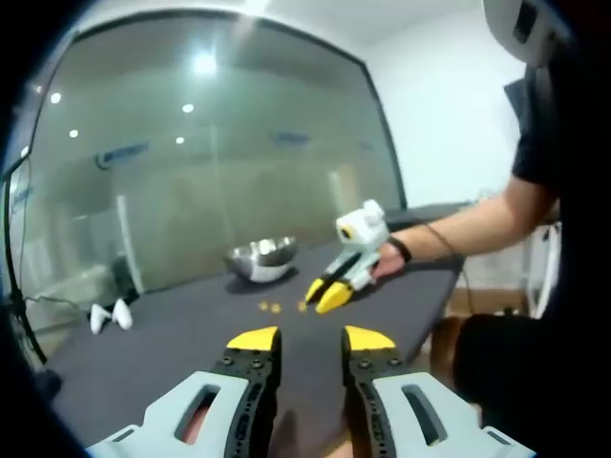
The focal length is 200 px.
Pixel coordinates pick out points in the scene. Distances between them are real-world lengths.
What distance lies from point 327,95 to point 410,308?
1.332 meters

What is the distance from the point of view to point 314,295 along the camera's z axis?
1.136 feet

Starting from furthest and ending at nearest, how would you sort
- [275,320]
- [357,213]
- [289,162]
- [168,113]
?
[289,162], [168,113], [357,213], [275,320]

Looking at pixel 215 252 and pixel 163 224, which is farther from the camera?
pixel 215 252

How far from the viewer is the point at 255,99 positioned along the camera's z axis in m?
0.819

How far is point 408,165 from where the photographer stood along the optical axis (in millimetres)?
1495

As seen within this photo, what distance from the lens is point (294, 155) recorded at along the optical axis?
96.6 cm

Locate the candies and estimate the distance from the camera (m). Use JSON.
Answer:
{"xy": [274, 307], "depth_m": 0.350}

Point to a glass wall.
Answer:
(209, 162)

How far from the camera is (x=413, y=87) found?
3.948ft

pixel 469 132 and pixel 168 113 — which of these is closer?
pixel 168 113

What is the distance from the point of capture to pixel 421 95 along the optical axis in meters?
1.186

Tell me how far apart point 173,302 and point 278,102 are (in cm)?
101.0

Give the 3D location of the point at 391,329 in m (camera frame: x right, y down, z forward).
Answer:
(0.102, 0.122, 0.217)

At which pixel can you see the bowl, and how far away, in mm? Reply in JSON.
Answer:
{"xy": [260, 259], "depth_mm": 435}

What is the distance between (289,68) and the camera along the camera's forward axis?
93.2 centimetres

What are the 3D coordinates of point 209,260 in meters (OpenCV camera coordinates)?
(-0.396, 0.111, 0.720)

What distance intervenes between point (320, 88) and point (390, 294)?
4.249ft

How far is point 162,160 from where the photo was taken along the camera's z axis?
1.923 feet

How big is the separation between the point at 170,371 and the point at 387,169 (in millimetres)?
1662
